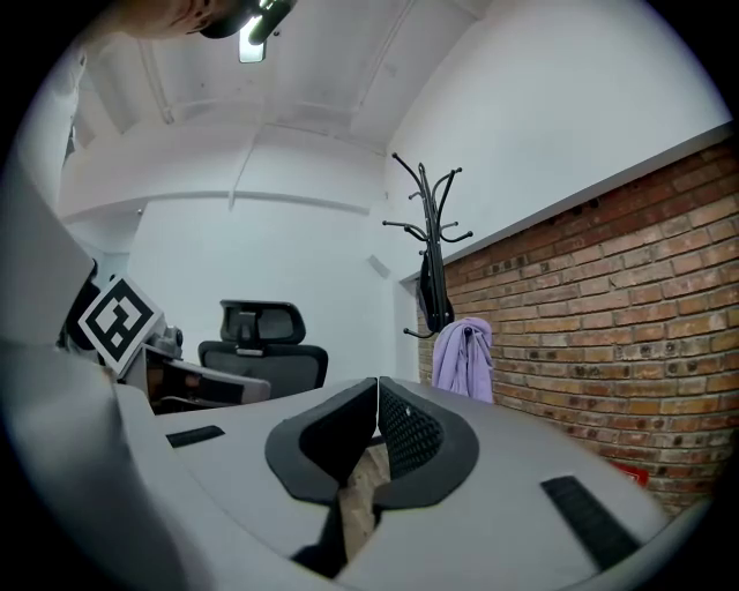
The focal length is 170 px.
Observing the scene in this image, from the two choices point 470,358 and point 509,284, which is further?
point 509,284

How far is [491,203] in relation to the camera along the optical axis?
24.56 inches

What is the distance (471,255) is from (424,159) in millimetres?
803

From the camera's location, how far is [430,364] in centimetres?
117.0

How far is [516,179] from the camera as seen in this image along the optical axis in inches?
19.53

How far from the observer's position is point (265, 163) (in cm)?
123.3

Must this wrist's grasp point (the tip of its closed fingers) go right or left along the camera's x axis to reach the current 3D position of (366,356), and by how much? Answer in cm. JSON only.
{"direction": "left", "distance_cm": 6.1}

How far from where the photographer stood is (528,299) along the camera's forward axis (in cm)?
59.5

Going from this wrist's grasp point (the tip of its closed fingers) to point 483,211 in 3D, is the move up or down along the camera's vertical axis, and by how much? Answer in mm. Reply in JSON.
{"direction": "up", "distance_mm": 422}

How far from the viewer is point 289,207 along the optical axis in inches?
51.39

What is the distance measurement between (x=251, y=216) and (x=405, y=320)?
152.4cm

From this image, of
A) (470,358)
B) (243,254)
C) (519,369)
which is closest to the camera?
(470,358)

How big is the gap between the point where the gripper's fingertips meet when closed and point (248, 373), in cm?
60.0

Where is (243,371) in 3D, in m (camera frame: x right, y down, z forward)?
(-0.441, 0.259, 0.471)

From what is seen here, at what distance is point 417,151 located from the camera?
1.14 meters

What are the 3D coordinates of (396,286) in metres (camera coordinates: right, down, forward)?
(0.174, -0.055, 1.397)

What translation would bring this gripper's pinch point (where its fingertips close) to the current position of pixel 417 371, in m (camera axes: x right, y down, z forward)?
(0.341, 0.562, 1.186)

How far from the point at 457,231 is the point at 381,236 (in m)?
0.78

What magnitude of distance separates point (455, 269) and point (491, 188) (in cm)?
50.8

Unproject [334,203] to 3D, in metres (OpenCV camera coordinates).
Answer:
(-0.365, -0.804, 1.431)

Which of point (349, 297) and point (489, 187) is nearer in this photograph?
point (489, 187)

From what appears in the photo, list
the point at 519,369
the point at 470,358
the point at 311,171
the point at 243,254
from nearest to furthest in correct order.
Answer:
1. the point at 470,358
2. the point at 519,369
3. the point at 243,254
4. the point at 311,171

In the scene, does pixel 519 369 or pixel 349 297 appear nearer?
pixel 519 369

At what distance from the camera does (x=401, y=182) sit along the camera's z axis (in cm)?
137.1

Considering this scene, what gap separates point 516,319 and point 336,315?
1.13m

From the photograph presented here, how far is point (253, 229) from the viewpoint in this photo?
117.2 cm

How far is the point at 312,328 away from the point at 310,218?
35.71 inches
